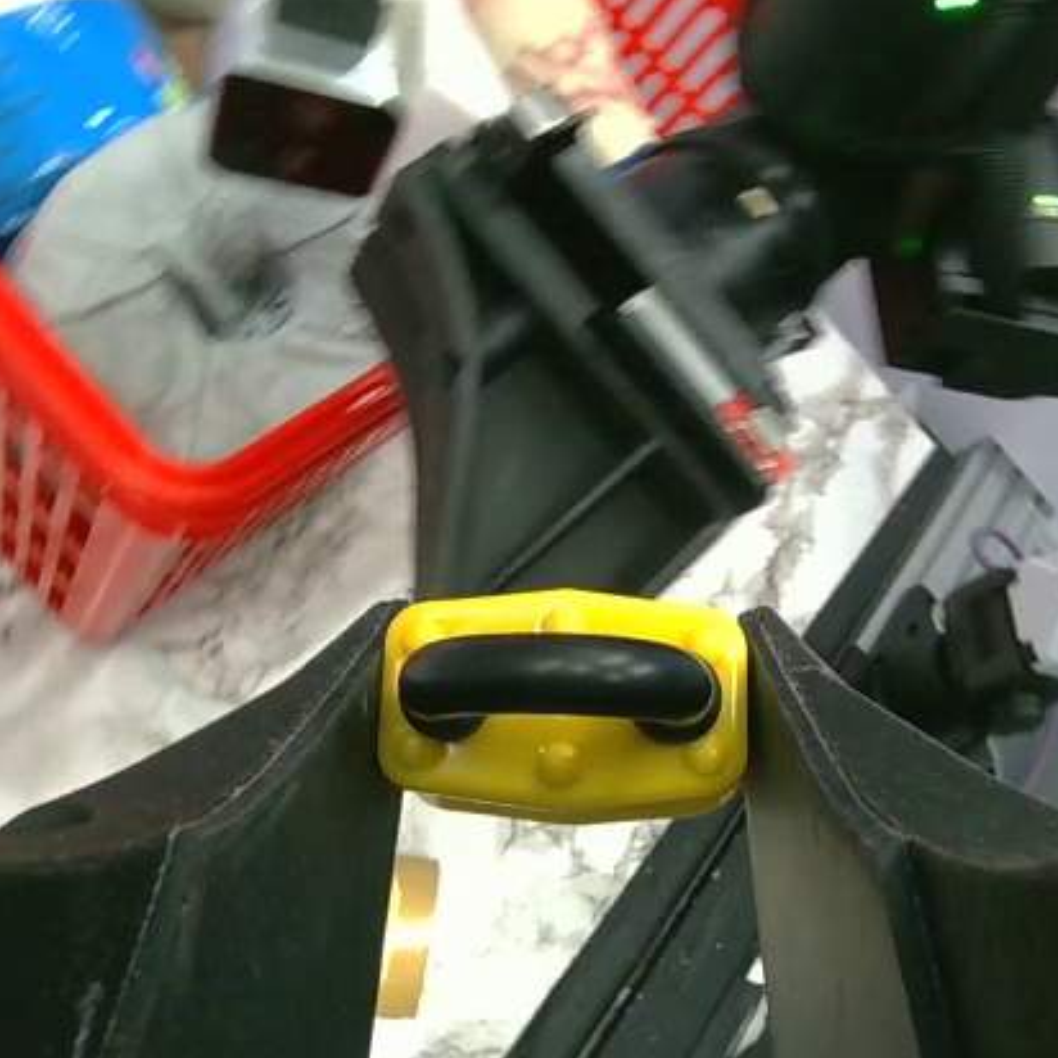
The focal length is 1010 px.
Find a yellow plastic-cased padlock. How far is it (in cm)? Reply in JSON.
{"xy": [558, 769], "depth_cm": 12.0}
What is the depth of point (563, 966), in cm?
49.1
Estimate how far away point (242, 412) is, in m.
0.289
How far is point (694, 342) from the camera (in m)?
0.210
